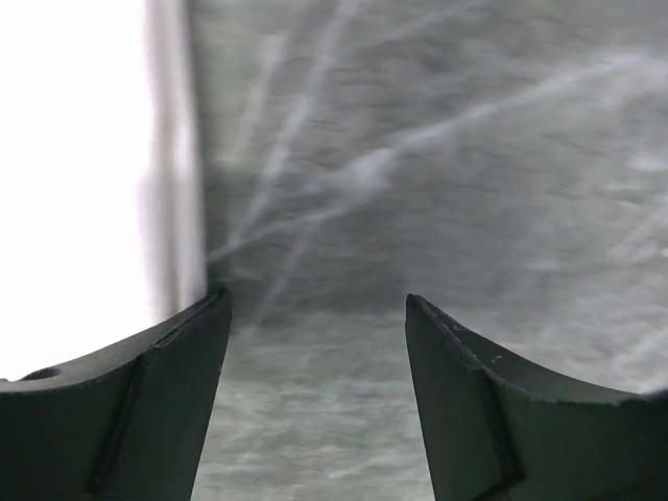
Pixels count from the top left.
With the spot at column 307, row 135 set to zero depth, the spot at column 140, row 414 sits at -0.039 metres.
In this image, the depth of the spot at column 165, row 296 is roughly 0.150 metres.
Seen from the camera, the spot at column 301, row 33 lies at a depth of 0.107 metres.
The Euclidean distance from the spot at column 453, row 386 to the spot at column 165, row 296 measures 0.107 metres.
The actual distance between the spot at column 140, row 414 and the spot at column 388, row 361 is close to 0.112 metres.
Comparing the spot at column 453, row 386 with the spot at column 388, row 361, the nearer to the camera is the spot at column 453, row 386.
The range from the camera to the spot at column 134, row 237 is 0.136 metres.
